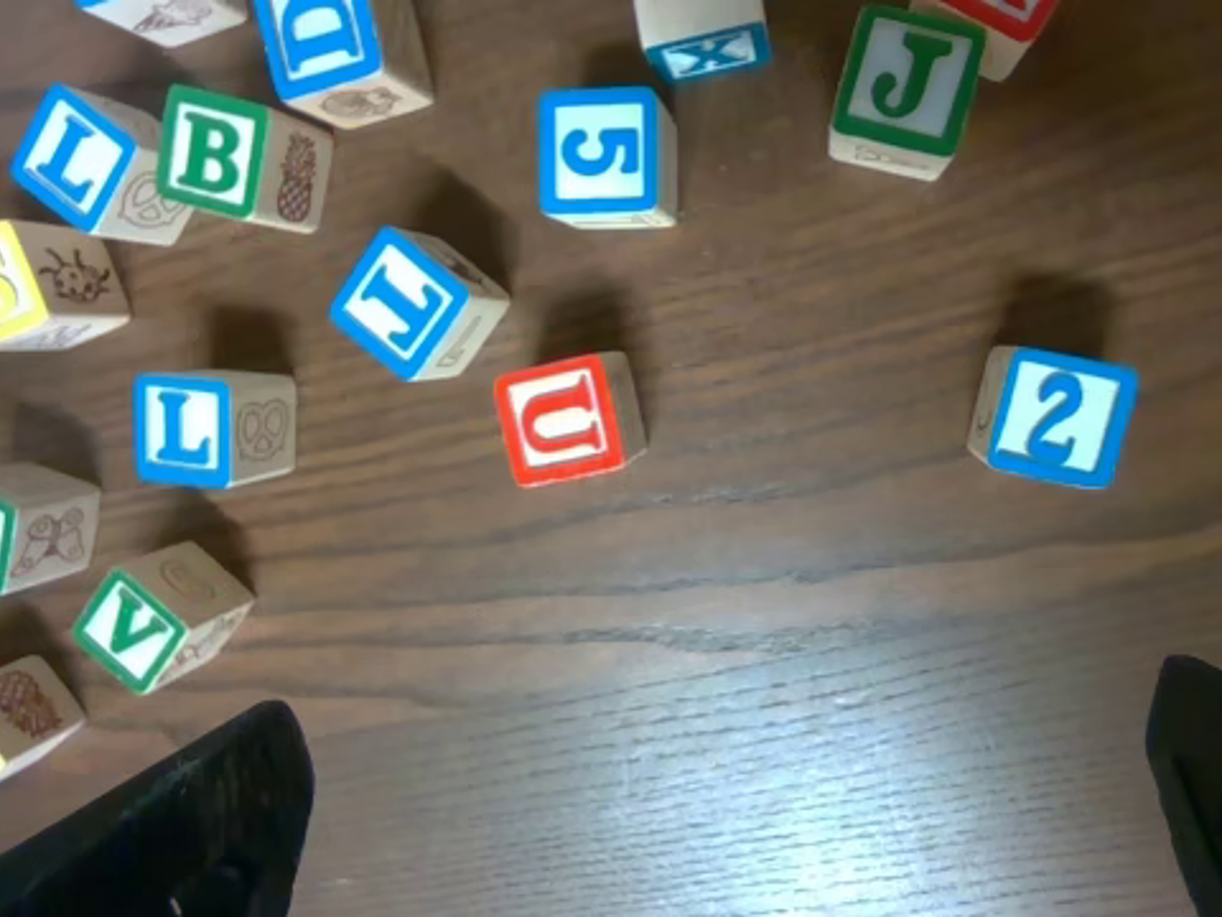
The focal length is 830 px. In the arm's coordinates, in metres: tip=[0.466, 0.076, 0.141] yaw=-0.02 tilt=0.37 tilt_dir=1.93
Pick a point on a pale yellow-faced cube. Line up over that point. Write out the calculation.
Pale yellow-faced cube: pixel (31, 284)
Where the gripper would land: (779, 534)
Gap right in the image ≈ -0.208 m
Gap up in the image ≈ 0.072 m
Image right, in the arm's axes = (cos(yaw), sin(yaw)) = (cos(-0.02), sin(-0.02)) = (1.000, -0.020)
Image up, in the arm's axes = (-sin(yaw), cos(yaw)) = (0.020, 1.000)
Move = gap right × image right + gap up × image up = -0.208 × (1.000, -0.020) + 0.072 × (0.020, 1.000) = (-0.207, 0.076) m
New position = tip + move = (0.466, 0.076) + (-0.207, 0.076) = (0.259, 0.152) m
Distance to move = √((-0.207)² + 0.076²) = 0.221 m
Lined up already (within 0.02 m)? 0.221 ≥ 0.02, so no
